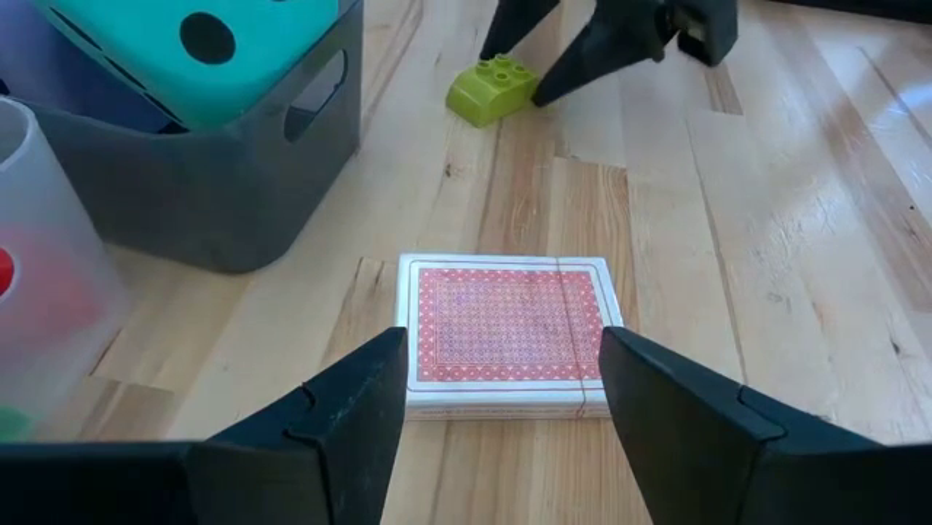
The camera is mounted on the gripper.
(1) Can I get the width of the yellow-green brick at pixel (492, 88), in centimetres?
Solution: 4 cm.
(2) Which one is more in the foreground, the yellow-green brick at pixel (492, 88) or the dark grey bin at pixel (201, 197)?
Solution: The dark grey bin.
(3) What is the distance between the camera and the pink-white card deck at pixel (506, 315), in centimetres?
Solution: 19 cm.
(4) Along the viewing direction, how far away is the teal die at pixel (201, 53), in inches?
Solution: 6 in.
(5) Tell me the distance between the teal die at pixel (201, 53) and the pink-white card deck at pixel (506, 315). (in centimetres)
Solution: 14 cm.
